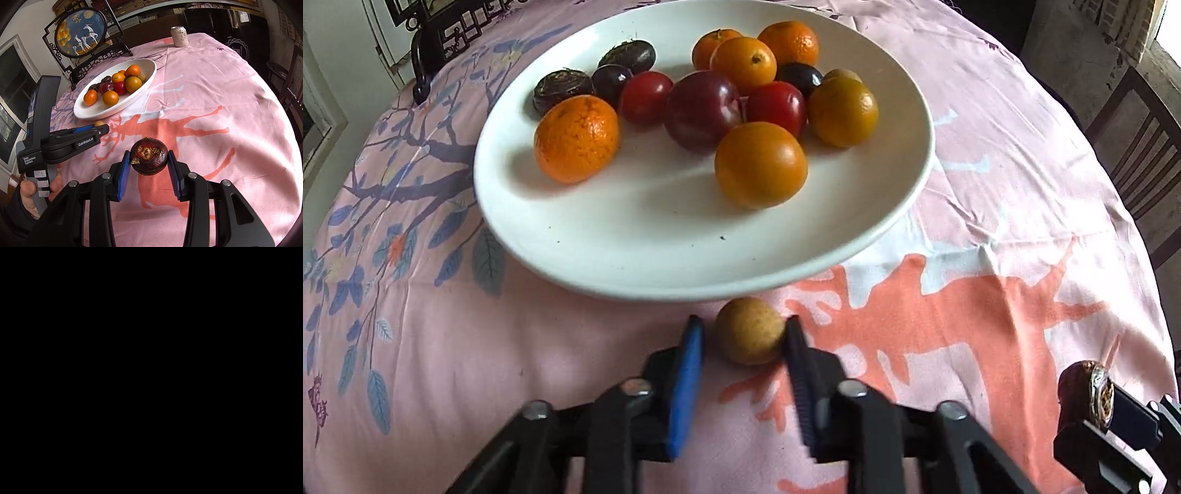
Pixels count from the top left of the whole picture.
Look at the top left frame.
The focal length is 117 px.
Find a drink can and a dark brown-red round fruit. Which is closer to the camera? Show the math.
Drink can: pixel (179, 36), depth ≈ 35.8 cm
Dark brown-red round fruit: pixel (149, 158), depth ≈ 10.8 cm
Compare the depths: 10.8 < 35.8
Answer: dark brown-red round fruit
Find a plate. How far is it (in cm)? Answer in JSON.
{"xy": [94, 116], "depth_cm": 20.7}
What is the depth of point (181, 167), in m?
0.087
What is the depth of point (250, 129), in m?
0.120
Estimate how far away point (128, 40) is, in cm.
101.3
